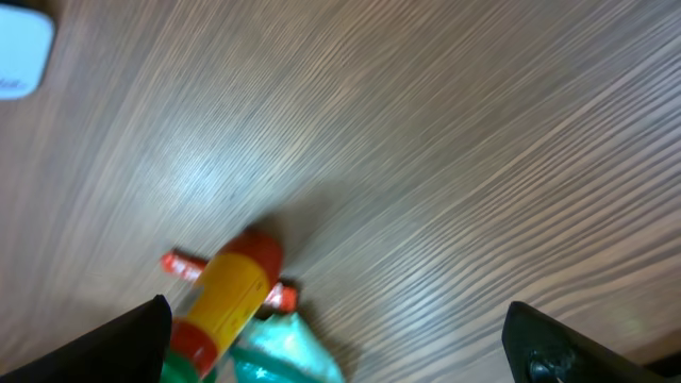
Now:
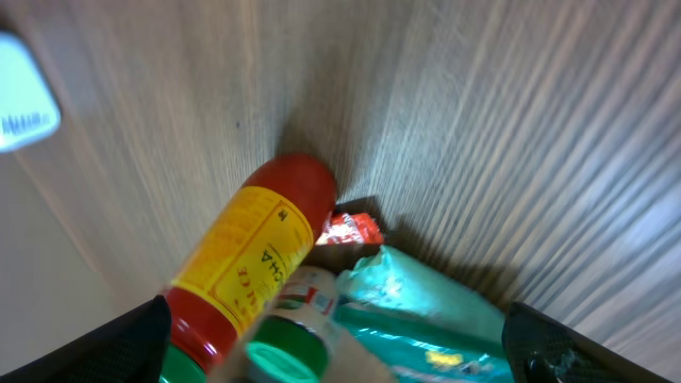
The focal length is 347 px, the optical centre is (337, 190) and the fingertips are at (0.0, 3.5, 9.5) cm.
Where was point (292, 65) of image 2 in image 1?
[300, 191]
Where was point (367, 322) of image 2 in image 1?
[252, 359]
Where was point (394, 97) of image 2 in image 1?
[349, 239]
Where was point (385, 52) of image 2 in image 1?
[359, 217]
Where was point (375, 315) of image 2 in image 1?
[259, 356]
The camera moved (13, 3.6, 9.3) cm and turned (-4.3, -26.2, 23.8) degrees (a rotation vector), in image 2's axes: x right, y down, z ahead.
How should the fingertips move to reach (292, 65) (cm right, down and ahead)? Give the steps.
Same point in image 1: (300, 191)
Lens distortion: small
Without the rotation = (300, 191) rotated by (4.3, 26.2, -23.8) degrees = (457, 146)
Shift in x = 457 - 292 = 165 px
Pixels from centre = 457 - 337 = 120 px
Depth = (focal length * move right - pixels from centre * move ahead) / shift = (347 * 13 - 120 * 9.3) / 165 = (4511 - 1116) / 165 = 3395 / 165 = 20.6 cm
Right of the camera = (x - centre x) * depth / focal length = (292 - 337) * 20.6 / 347 = -2.7 cm
Down from the camera = (y - centre y) * depth / focal length = (65 - 190) * 20.6 / 347 = -7.4 cm
From the fingertips = (right, down, depth) - fingertips = (-2.7, -7.4, 20.6) - (0.0, 3.5, 9.5) = (-2.7, -10.9, 11.1) cm
Between the fingers? no
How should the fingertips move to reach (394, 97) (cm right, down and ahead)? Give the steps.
Same point in image 1: (349, 239)
Lens distortion: small
Without the rotation = (349, 239) rotated by (4.3, 26.2, -23.8) degrees = (534, 172)
Shift in x = 534 - 394 = 140 px
Pixels from centre = 534 - 337 = 197 px
Depth = (focal length * move right - pixels from centre * move ahead) / shift = (347 * 13 - 197 * 9.3) / 140 = (4511 - 1832.1) / 140 = 2678.9 / 140 = 19.1 cm
Right of the camera = (x - centre x) * depth / focal length = (394 - 337) * 19.1 / 347 = 3.1 cm
Down from the camera = (y - centre y) * depth / focal length = (97 - 190) * 19.1 / 347 = -5.1 cm
From the fingertips = (right, down, depth) - fingertips = (3.1, -5.1, 19.1) - (0.0, 3.5, 9.5) = (3.1, -8.6, 9.6) cm
Between the fingers? no
